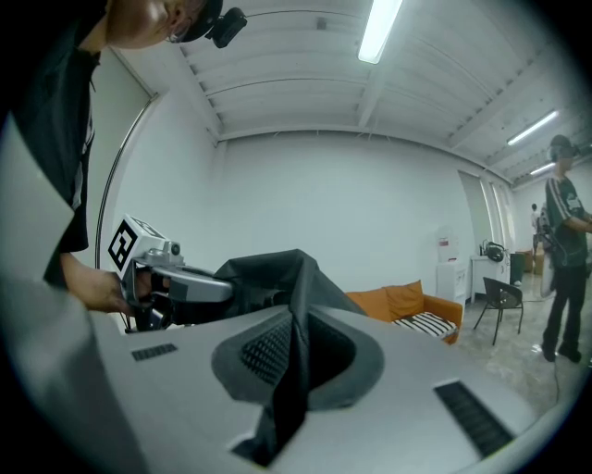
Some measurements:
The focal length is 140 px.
Let me know the depth of point (236, 183).
a) 9.9ft b) 5.5ft
Answer: b)
How far does point (326, 143) lie from the point of view of this shot?
a) 11.6ft b) 5.6ft c) 23.7ft d) 48.8ft
Answer: b)
Find the distance between point (290, 182) and the camera.
a) 1.1ft b) 2.5ft c) 11.8ft d) 5.4ft
Answer: d)
Please report the distance between the lens and point (351, 158).
a) 12.4ft b) 18.5ft c) 5.5ft d) 8.3ft
Answer: c)
Tell me the distance between point (250, 266) and point (326, 143).
a) 12.9ft b) 6.8ft c) 24.3ft
Answer: b)
Which is farther away in this picture, point (251, 238) or point (250, 266)?
a) point (250, 266) b) point (251, 238)
Answer: b)
Roughly how far is point (351, 158) from point (359, 143) in the actual scene?
a) 1.2ft b) 2.4ft
Answer: a)
